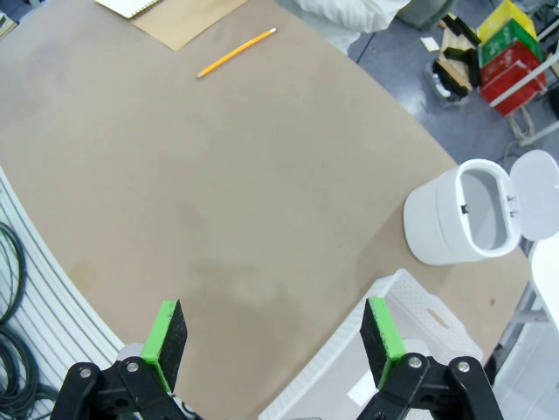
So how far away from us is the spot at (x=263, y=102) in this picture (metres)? The spot at (x=263, y=102) sits about 0.482 metres away.
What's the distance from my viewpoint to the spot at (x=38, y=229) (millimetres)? About 382 millimetres from the camera.
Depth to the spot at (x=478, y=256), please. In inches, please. Approximately 13.9 inches.
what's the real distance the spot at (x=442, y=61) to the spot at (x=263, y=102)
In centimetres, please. I get 167.5 centimetres.
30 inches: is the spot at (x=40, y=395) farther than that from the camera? Nope
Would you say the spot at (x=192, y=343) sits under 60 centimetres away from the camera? Yep
